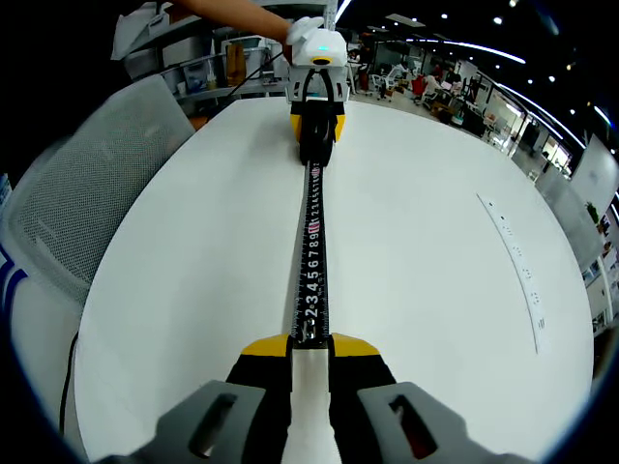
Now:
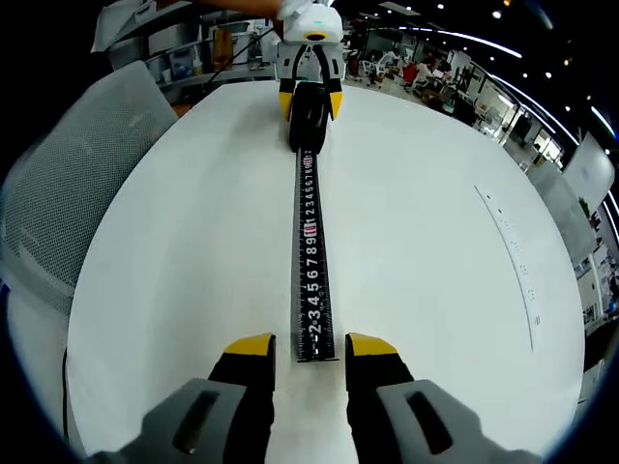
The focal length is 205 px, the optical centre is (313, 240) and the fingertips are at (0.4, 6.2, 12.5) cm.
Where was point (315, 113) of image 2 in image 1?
[322, 128]
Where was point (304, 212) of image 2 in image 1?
[309, 213]
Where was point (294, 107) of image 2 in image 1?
[303, 123]
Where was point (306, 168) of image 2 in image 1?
[313, 178]
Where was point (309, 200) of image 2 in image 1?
[315, 203]
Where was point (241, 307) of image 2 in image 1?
[252, 309]
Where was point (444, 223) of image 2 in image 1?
[444, 230]
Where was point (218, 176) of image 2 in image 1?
[233, 186]
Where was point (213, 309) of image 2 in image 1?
[226, 312]
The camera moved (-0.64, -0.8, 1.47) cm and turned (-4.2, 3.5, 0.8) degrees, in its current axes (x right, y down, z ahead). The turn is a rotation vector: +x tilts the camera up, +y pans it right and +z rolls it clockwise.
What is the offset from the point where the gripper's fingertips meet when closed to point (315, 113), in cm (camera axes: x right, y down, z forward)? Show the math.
In image 1: (322, 128)
Lens distortion: too large to triangulate
Estimated depth ≈ 20.9 cm
Right of the camera ≈ 0.2 cm
Down from the camera ≈ -15.0 cm
Offset = (right, down, depth) − fingertips = (0.2, -15.0, 20.9) − (0.4, 6.2, 12.5) = (-0.2, -21.2, 8.4) cm
Is that point where the fingertips would close? no
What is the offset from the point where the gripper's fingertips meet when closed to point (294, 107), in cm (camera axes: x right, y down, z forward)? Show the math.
In image 1: (303, 123)
Lens distortion: too large to triangulate
Estimated depth ≈ 21.5 cm
Right of the camera ≈ -2.4 cm
Down from the camera ≈ -16.5 cm
Offset = (right, down, depth) − fingertips = (-2.4, -16.5, 21.5) − (0.4, 6.2, 12.5) = (-2.8, -22.7, 9.0) cm
Is that point where the fingertips would close? no
